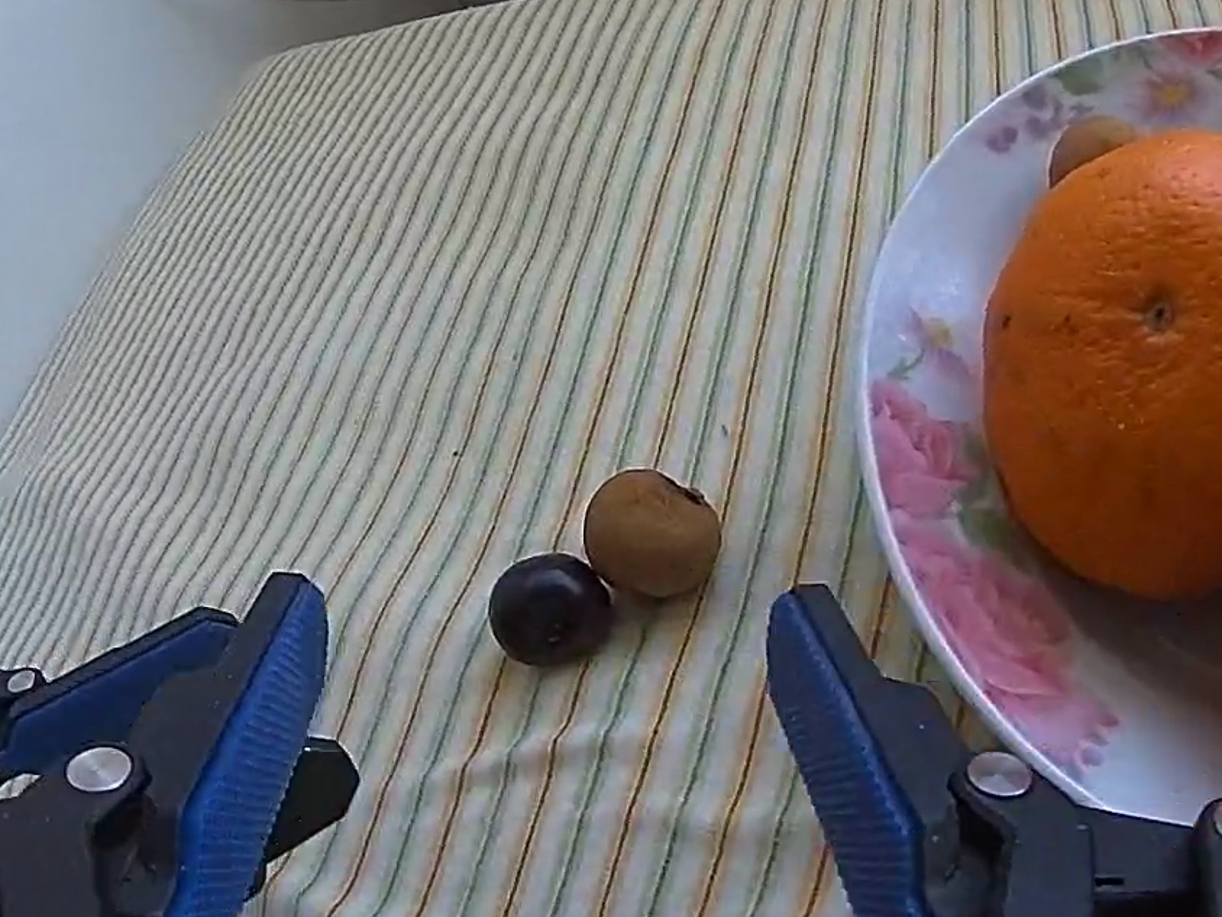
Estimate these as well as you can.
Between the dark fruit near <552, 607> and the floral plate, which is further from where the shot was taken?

the dark fruit

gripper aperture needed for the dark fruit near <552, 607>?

My estimate is 0.025 m.

